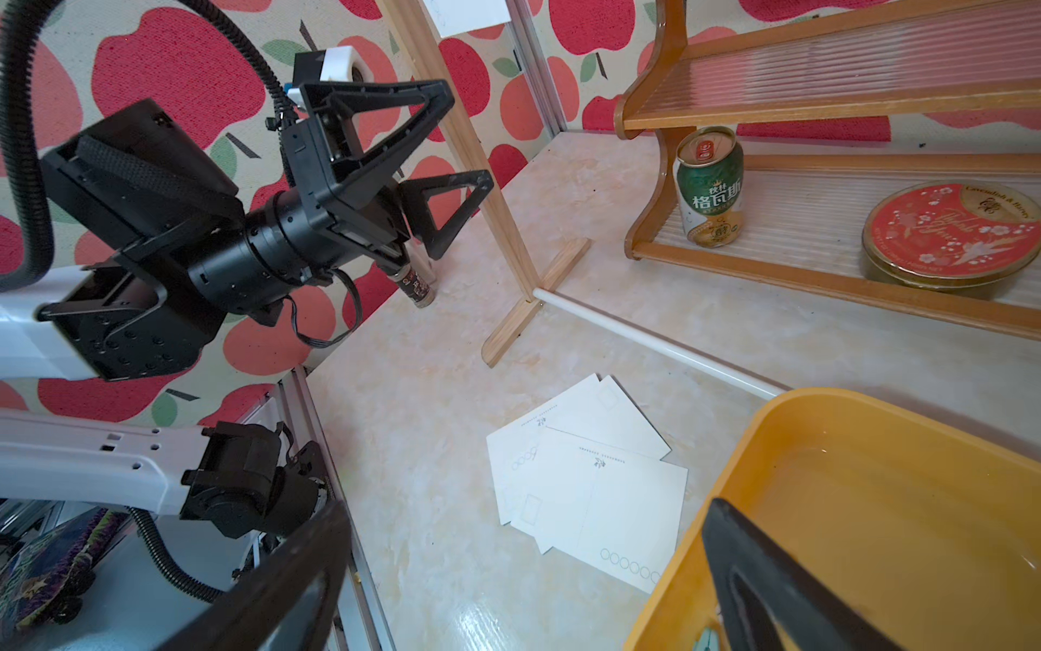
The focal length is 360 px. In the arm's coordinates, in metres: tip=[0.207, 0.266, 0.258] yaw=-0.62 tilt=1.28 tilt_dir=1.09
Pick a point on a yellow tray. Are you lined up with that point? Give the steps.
Yellow tray: pixel (901, 507)
Going straight down, the gripper lands at: (652, 624)
Error right in the picture: about 0.165 m
Error up in the picture: about 0.056 m
Picture right, in the arm's axes = (cos(yaw), sin(yaw)) = (cos(-0.62), sin(-0.62)) = (0.814, -0.581)
Picture up, in the arm's axes = (-sin(yaw), cos(yaw)) = (0.581, 0.814)
Move = error right * picture right + error up * picture up = 0.165 * (0.814, -0.581) + 0.056 * (0.581, 0.814) = (0.167, -0.050) m
Goal = tip + move = (0.207, 0.266) + (0.167, -0.050) = (0.374, 0.216) m
Length of the move = sqrt(0.167^2 + (-0.050)^2) = 0.174 m
Lined up (within 0.02 m)? 0.174 >= 0.02, so no
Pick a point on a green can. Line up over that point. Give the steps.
Green can: pixel (710, 157)
Going straight down, the gripper lands at: (652, 624)
Error right in the picture: about 0.146 m
Error up in the picture: about 0.325 m
Picture right, in the arm's axes = (cos(yaw), sin(yaw)) = (cos(-0.62), sin(-0.62)) = (0.814, -0.581)
Picture up, in the arm's axes = (-sin(yaw), cos(yaw)) = (0.581, 0.814)
Move = error right * picture right + error up * picture up = 0.146 * (0.814, -0.581) + 0.325 * (0.581, 0.814) = (0.308, 0.180) m
Goal = tip + move = (0.207, 0.266) + (0.308, 0.180) = (0.515, 0.446) m
Length of the move = sqrt(0.308^2 + 0.180^2) = 0.357 m
Lined up before moving (within 0.02 m)? 0.357 >= 0.02, so no
